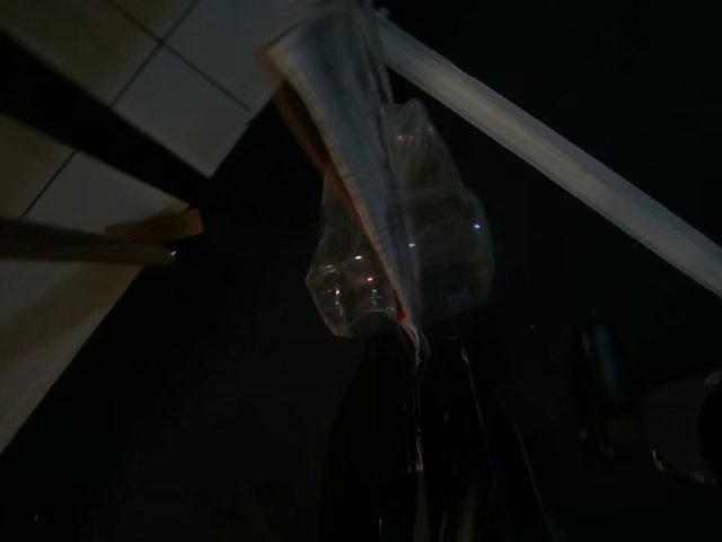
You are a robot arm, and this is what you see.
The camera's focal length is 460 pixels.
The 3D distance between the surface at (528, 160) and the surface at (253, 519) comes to 646 mm.
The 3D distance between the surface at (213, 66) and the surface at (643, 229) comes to 672 mm.
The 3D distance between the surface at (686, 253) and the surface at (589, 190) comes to 166 mm.
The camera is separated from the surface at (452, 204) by 114 mm.
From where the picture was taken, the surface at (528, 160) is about 664 mm away.
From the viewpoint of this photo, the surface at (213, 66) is 670 mm away.
